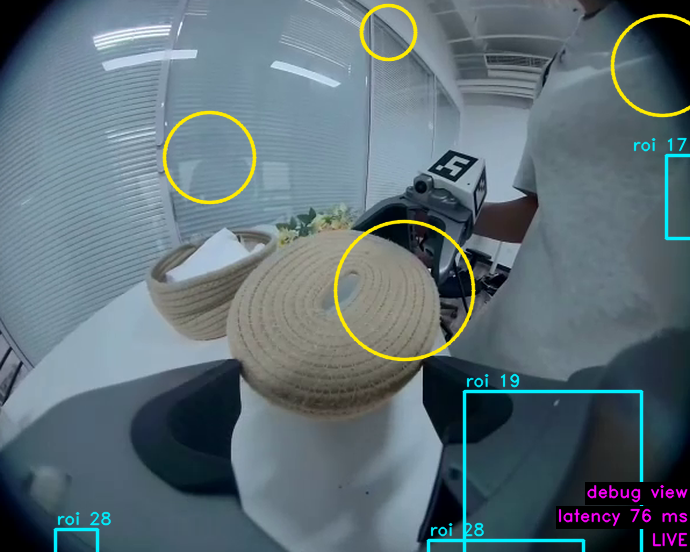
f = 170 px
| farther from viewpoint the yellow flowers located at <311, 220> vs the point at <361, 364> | yellow flowers located at <311, 220> |
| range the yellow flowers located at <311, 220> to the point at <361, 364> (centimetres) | 44.2 |
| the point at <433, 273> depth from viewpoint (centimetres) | 17.1 |
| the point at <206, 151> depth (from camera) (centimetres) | 45.2 |
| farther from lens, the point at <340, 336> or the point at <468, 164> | point at <468, 164> |
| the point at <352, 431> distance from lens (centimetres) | 11.3 |
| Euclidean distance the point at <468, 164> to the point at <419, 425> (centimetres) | 29.6 |
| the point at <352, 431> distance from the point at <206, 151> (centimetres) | 84.7 |
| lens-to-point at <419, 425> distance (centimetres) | 11.6 |
